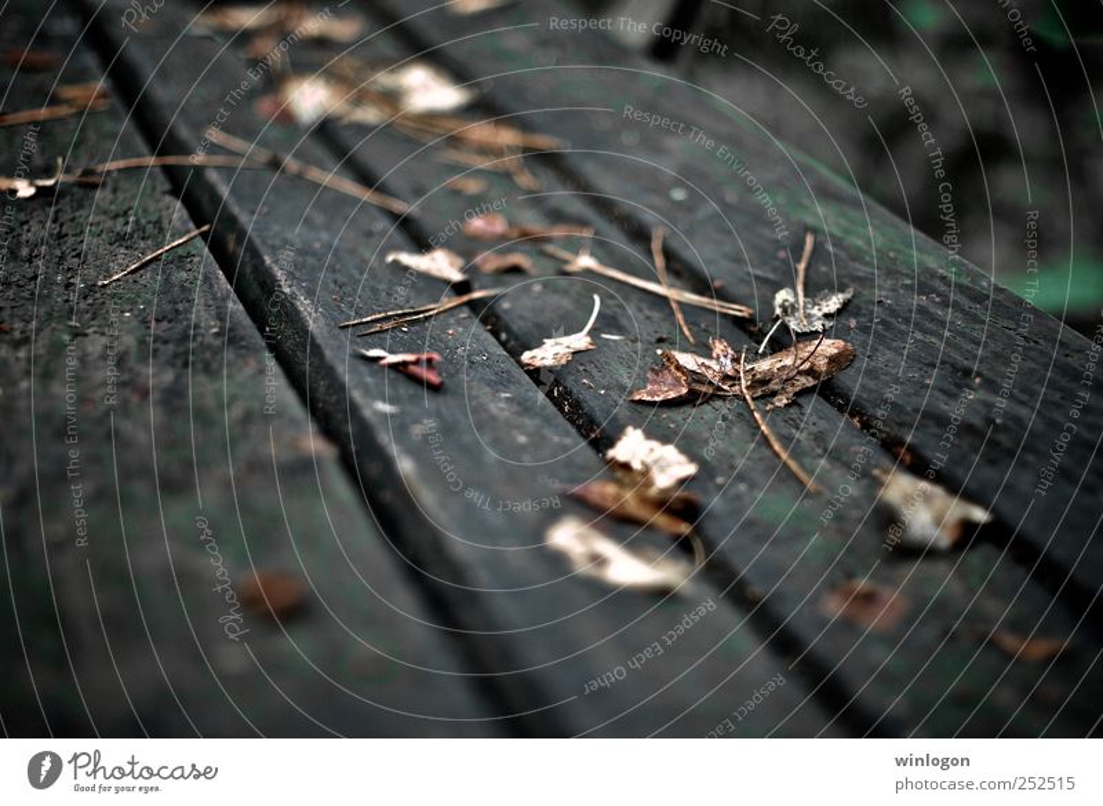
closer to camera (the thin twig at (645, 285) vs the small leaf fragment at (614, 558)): The small leaf fragment
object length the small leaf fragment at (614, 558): 32 mm
